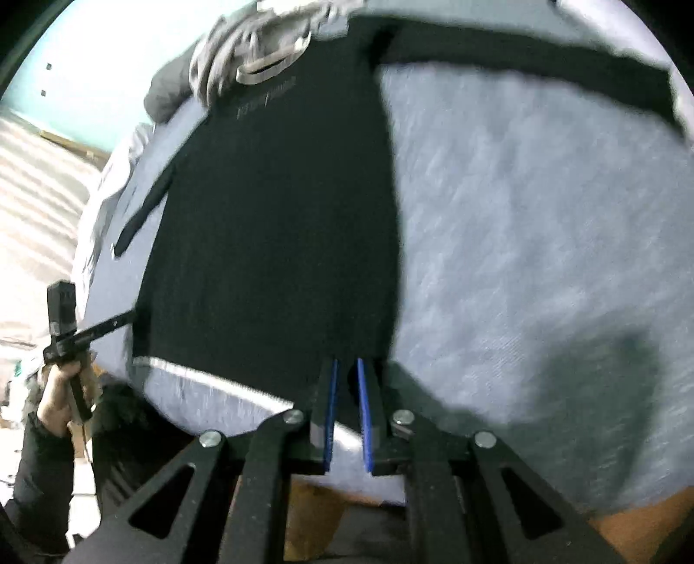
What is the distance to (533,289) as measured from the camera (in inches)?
4.13

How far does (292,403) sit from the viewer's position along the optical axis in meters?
0.164

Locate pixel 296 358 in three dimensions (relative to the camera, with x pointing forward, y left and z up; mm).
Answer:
(165, 31, -39)

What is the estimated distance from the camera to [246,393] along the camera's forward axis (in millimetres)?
192

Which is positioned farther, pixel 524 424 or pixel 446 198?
pixel 446 198

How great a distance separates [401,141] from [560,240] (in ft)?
0.456

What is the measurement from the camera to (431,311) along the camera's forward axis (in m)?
0.133

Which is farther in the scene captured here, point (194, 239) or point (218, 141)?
point (218, 141)

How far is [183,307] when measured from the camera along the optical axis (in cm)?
27.1

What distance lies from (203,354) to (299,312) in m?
0.136

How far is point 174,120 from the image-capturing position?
770 millimetres

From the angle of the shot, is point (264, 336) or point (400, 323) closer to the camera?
point (400, 323)

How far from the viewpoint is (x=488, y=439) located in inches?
2.45

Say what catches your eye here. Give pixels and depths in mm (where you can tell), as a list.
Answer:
- grey cover (541, 239): 108 mm
- shirt (277, 208): 216 mm
- wooden floor (641, 521)

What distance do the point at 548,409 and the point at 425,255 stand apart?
105 mm

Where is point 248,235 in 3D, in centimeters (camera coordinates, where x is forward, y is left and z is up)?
(22.8, 8.8, 5.6)

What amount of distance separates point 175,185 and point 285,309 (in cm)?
45.1

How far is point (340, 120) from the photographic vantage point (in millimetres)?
218
